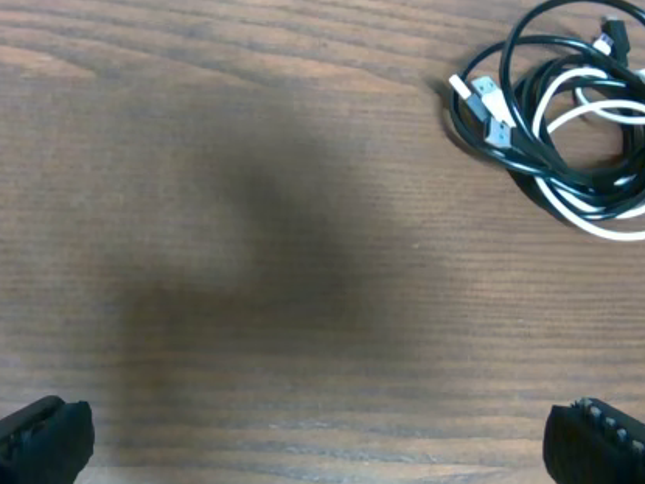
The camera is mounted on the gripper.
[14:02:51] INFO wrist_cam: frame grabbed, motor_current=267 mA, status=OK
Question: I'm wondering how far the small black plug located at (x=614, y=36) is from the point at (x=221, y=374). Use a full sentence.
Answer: The distance of the point at (x=221, y=374) from the small black plug located at (x=614, y=36) is about 0.29 m.

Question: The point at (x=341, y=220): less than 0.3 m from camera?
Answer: yes

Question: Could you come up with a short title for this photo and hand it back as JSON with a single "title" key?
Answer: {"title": "Coiled Cables on a Wooden Surface"}

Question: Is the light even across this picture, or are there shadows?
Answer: The light is uneven, with a soft, dark shadow falling across the middle and lower left.

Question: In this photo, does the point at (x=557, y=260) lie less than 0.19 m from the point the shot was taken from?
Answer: no

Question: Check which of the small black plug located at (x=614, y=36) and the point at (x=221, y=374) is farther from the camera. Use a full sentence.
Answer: Between the small black plug located at (x=614, y=36) and the point at (x=221, y=374), the more distant from the lens is the small black plug located at (x=614, y=36).

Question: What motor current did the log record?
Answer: The log recorded a motor current of 267 mA.

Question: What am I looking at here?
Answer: It's a view down onto a brown wood-grain surface with a tangle of black and white cables at the upper right and dark gripper fingertips in the two bottom corners.

